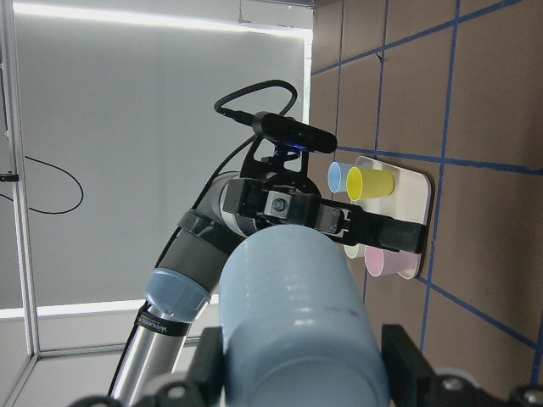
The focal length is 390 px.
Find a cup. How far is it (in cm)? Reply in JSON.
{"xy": [366, 182], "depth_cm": 85.8}
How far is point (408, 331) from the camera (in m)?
0.830
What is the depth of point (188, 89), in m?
1.579
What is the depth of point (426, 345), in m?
0.773
